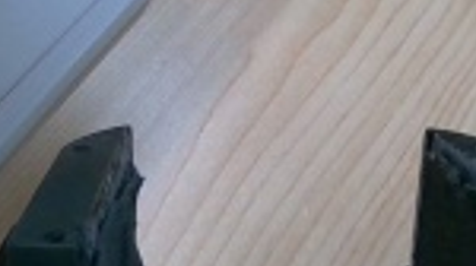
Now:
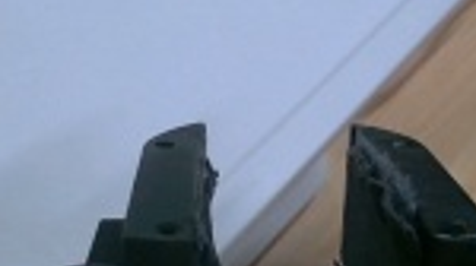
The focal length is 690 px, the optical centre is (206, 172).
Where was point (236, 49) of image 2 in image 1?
out of view
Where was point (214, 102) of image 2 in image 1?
out of view
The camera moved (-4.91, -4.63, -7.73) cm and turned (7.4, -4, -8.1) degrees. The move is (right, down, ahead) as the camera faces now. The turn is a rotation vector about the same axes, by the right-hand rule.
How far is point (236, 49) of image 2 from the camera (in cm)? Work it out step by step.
Same point in image 1: out of view, so can't triangulate
Depth by eye ≈ 15.4 cm
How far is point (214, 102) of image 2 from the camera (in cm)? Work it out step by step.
Same point in image 1: out of view, so can't triangulate
Depth by eye ≈ 14.5 cm
